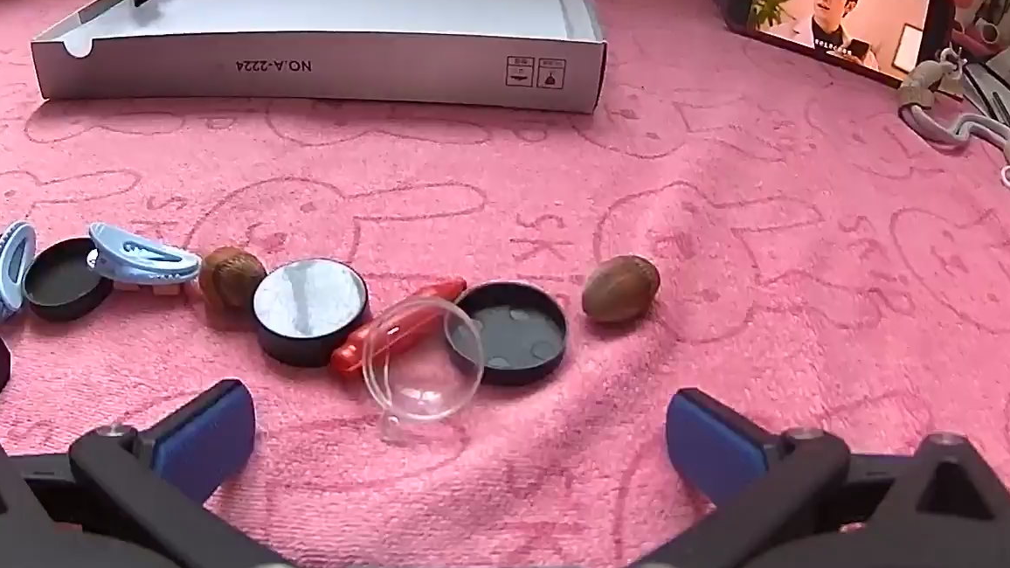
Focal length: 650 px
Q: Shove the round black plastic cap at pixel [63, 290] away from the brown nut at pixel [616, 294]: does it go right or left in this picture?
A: left
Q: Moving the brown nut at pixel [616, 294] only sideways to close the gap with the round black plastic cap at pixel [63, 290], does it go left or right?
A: left
